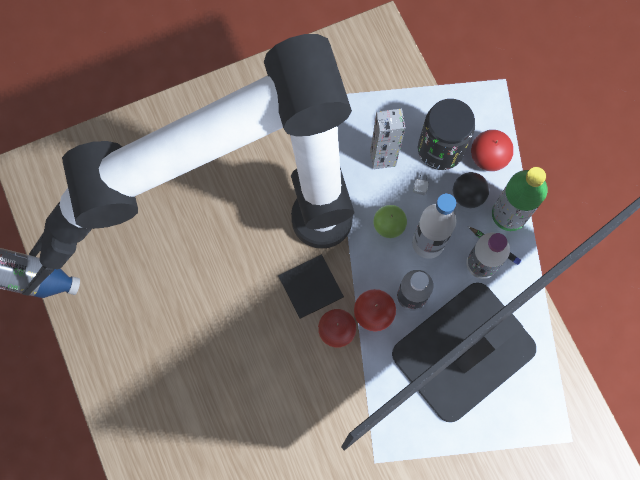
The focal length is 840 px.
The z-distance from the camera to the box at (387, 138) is 1.5 meters.
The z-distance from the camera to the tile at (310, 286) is 1.5 meters.
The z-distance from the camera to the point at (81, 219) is 1.1 meters.
